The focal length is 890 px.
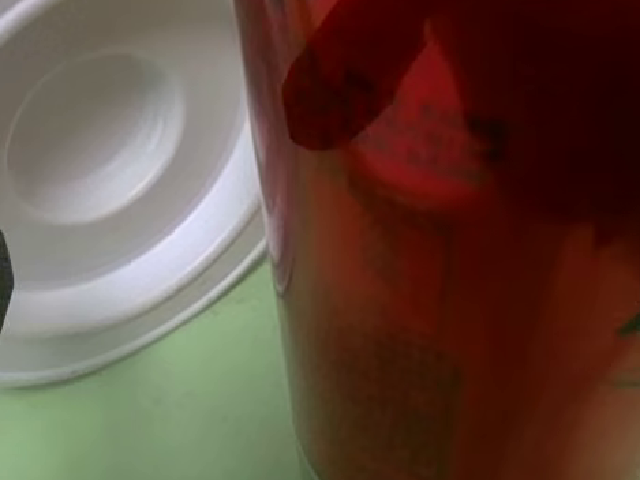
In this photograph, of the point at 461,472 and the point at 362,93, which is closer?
the point at 362,93

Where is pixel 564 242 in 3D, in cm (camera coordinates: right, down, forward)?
(2.0, 0.0, 7.3)

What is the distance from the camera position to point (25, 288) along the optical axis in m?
0.172

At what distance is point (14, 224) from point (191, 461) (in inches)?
2.37

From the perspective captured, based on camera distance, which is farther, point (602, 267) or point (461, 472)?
point (461, 472)

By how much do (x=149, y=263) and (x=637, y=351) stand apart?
0.123 metres

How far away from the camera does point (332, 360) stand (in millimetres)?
100

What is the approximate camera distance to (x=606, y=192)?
69mm

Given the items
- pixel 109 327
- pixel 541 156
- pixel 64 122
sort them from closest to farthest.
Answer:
pixel 541 156
pixel 64 122
pixel 109 327

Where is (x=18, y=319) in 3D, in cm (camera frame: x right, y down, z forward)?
(-5.9, 1.6, 17.1)

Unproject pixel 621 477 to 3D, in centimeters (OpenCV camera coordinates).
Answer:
(3.9, 3.1, 11.6)

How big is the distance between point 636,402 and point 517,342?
0.021 meters

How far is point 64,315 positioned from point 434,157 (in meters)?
0.126

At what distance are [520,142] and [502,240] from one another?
10 millimetres

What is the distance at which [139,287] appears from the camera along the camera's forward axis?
7.43 inches

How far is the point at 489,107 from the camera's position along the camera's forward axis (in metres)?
0.065

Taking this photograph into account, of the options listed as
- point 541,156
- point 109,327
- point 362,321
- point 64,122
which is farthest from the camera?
point 109,327

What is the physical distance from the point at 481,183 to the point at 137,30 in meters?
0.098

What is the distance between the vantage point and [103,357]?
0.634 feet

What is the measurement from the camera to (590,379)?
0.293 feet

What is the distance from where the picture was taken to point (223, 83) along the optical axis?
17.5cm

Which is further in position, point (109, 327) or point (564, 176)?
point (109, 327)

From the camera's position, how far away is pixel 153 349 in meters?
0.199
